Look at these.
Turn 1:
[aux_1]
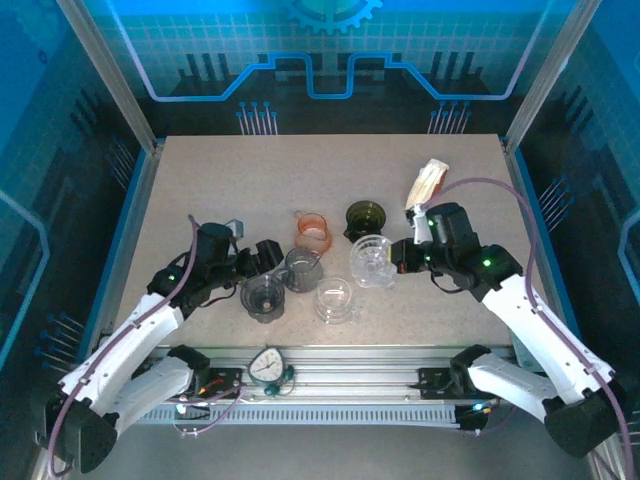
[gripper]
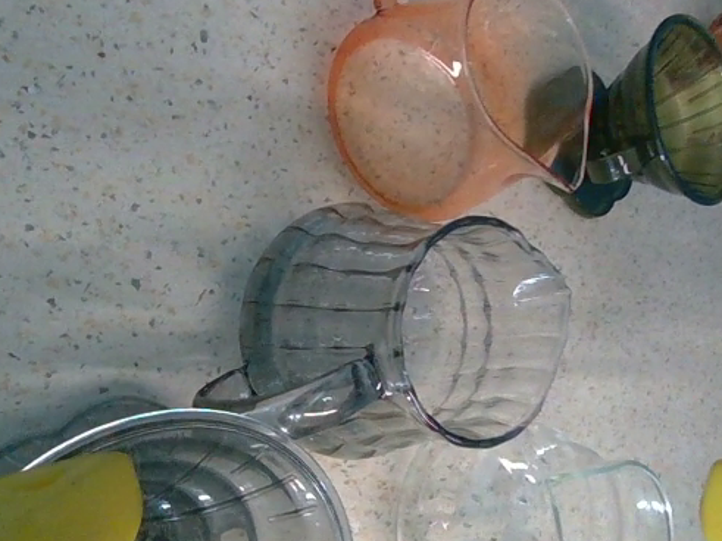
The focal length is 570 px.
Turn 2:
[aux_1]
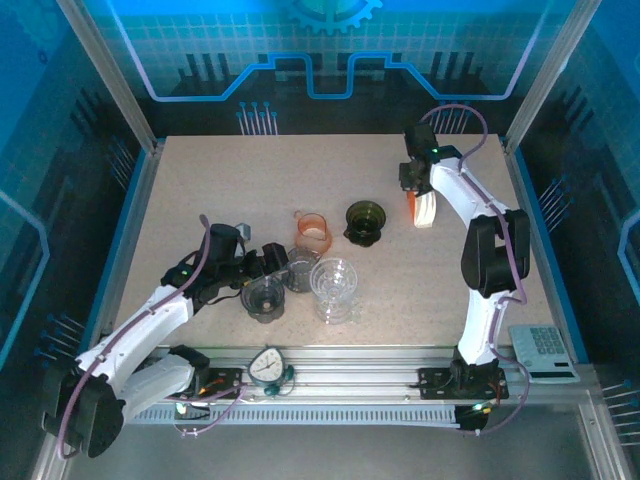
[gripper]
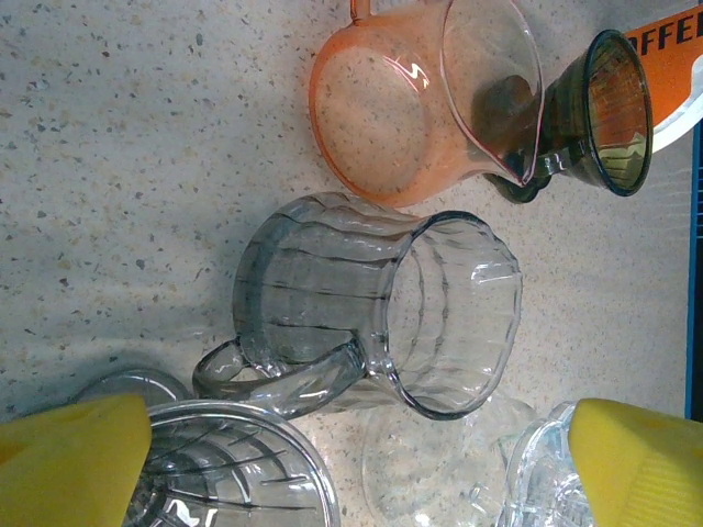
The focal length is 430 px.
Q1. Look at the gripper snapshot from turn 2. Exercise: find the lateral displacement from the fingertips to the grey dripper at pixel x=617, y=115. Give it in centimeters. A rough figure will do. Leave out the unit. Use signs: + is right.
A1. 19

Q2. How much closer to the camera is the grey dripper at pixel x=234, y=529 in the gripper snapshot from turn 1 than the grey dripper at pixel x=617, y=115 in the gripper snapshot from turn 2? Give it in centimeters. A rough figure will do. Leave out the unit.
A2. 13

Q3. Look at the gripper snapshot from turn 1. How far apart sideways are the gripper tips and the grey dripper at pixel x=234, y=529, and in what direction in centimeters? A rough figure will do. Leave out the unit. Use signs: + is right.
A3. -6

